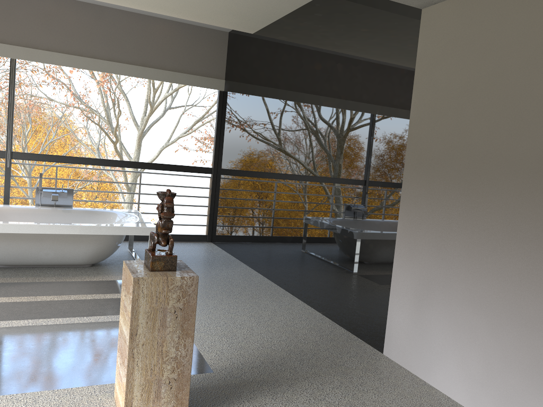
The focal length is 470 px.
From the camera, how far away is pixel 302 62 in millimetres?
4530

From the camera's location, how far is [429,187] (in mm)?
2905

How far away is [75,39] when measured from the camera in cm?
582

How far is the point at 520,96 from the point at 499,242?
29.5 inches

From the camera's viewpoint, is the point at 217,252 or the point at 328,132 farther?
the point at 217,252

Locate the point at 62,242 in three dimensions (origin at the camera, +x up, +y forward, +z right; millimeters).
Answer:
(-417, 4488, -1997)

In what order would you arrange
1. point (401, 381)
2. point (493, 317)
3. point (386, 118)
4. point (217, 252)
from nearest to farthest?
point (493, 317)
point (401, 381)
point (386, 118)
point (217, 252)

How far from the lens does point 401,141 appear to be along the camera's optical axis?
317cm

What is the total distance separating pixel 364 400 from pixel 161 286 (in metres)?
1.31

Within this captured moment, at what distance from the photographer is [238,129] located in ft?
19.9

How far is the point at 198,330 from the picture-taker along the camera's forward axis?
334cm

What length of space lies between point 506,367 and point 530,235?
0.68 m

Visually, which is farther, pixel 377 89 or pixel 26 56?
pixel 26 56

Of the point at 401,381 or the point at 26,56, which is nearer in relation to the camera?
the point at 401,381

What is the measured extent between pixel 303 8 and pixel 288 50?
0.44 m

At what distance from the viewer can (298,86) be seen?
459 cm

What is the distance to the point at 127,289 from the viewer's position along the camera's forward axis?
2.14 metres

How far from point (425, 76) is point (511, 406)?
6.36 feet

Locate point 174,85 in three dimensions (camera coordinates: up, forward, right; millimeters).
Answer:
(2034, 8404, -1739)

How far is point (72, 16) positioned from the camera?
5783mm

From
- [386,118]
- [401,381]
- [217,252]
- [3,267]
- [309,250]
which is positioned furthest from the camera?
[217,252]

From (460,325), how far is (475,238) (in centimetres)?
50

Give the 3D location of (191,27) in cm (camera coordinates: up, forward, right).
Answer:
(233, 639, -109)
